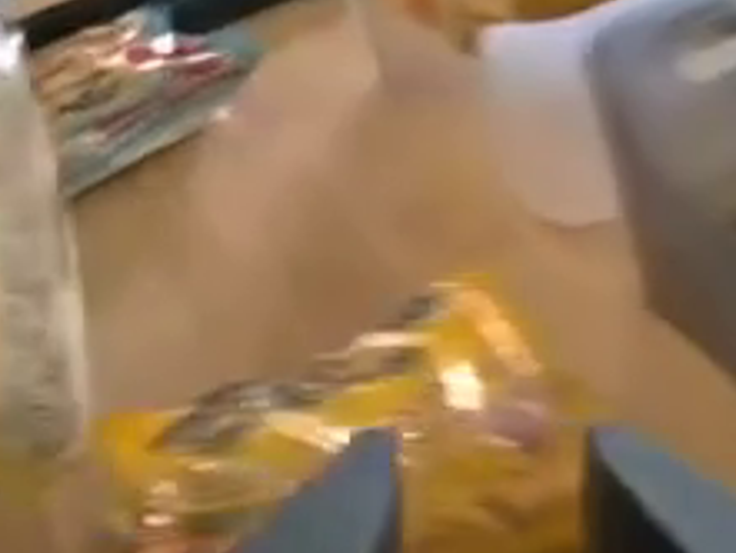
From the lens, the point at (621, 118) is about 30.3 centimetres away.
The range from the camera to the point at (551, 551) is 24.0 centimetres.
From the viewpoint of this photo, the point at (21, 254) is 21.2 centimetres away.
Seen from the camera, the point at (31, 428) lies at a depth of 20.3 centimetres.
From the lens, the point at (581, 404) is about 27.1 centimetres away.
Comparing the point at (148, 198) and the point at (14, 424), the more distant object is the point at (148, 198).
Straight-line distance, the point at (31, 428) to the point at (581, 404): 13.5 centimetres.
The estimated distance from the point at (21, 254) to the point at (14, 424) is 3.3 centimetres.
